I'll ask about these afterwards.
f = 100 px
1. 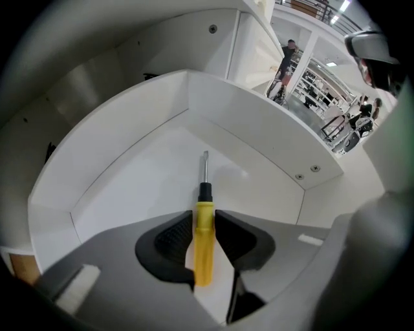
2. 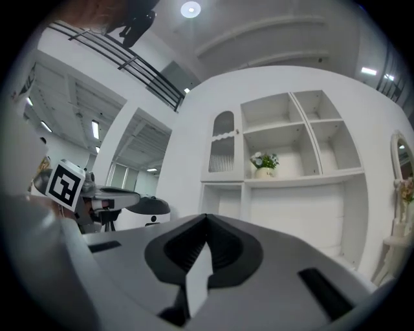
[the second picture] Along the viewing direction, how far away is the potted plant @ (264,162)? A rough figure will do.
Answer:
50 cm
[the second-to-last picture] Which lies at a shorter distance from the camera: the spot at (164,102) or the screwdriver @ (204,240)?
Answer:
The screwdriver @ (204,240)
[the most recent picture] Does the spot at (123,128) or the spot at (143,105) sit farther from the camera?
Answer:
The spot at (143,105)
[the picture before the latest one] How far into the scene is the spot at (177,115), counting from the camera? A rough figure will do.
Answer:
18 cm
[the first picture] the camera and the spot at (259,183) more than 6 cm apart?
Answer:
Yes
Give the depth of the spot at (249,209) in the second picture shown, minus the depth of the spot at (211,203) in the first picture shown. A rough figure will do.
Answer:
48 cm
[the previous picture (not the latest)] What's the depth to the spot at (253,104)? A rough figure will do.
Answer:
11 cm
